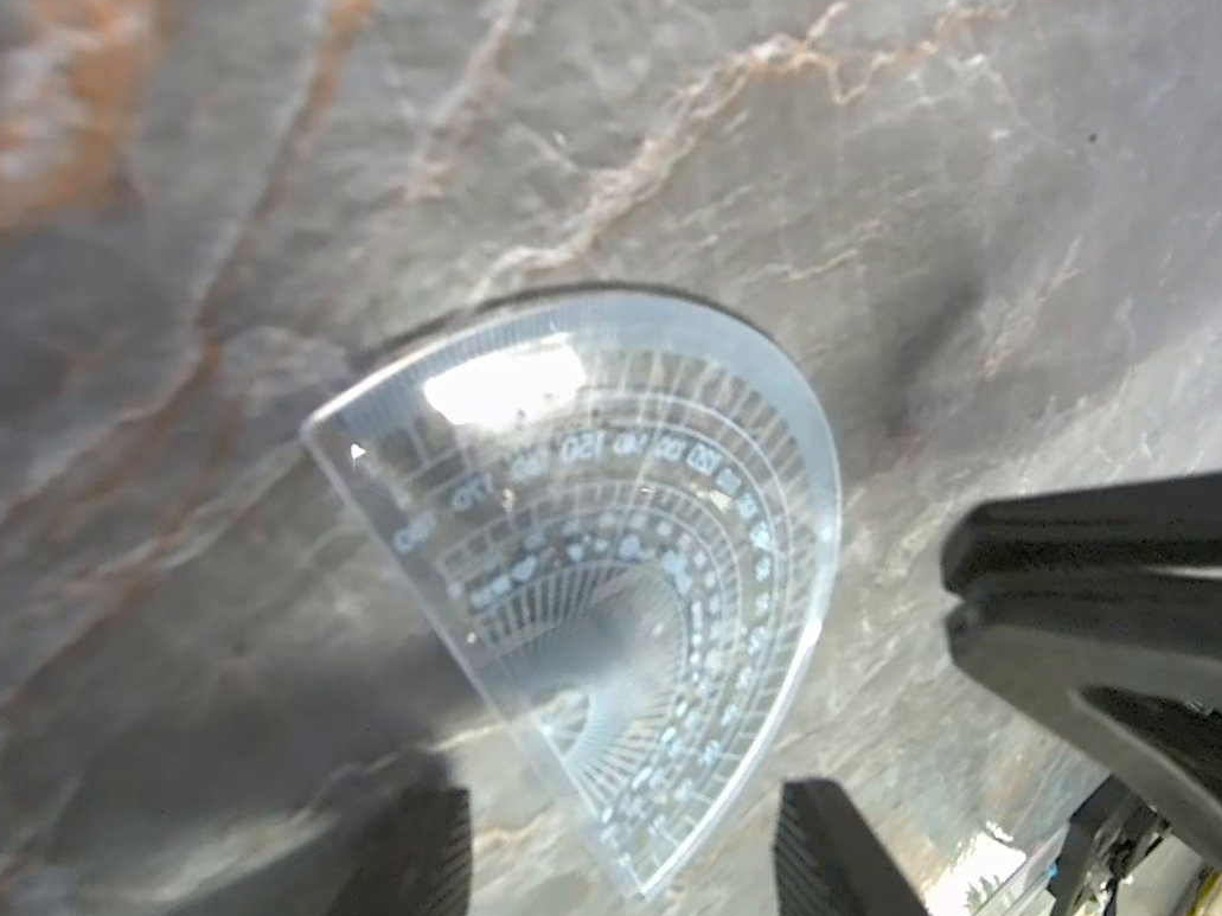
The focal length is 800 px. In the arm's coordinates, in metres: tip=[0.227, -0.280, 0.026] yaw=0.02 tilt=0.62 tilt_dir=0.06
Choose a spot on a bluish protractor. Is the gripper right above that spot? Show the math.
Bluish protractor: at (606, 558)
Going straight down, the gripper lands at: (555, 755)
Offset right in the image ≈ 0.008 m
Offset up in the image ≈ 0.026 m
Image right, in the arm's axes = (cos(yaw), sin(yaw)) = (cos(0.02), sin(0.02)) = (1.000, 0.020)
Image up, in the arm's axes = (-sin(yaw), cos(yaw)) = (-0.020, 1.000)
Move = offset right × image right + offset up × image up = 0.008 × (1.000, 0.020) + 0.026 × (-0.020, 1.000) = (0.007, 0.026) m
New position = tip + move = (0.227, -0.280) + (0.007, 0.026) = (0.234, -0.254) m
Length of the move = √(0.007² + 0.026²) = 0.027 m
Lined up (within 0.02 m)? 0.027 ≥ 0.02, so no
